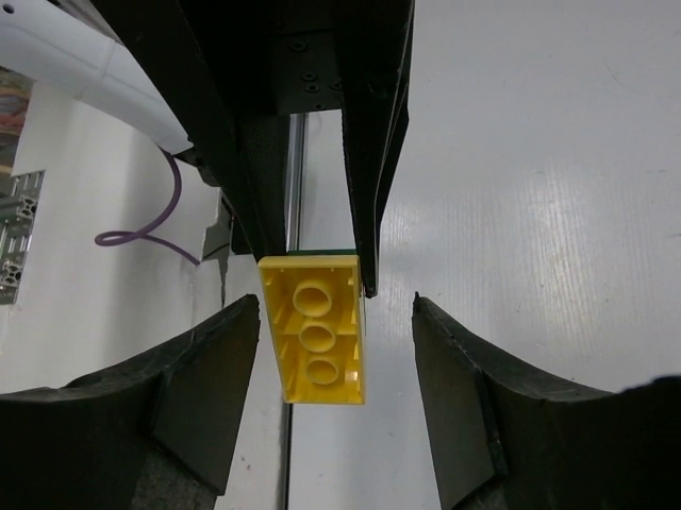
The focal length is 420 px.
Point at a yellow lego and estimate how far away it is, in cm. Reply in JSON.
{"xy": [313, 291], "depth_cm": 14.1}
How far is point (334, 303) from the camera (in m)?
0.14
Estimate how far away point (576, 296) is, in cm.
39.1
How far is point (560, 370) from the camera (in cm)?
38.0
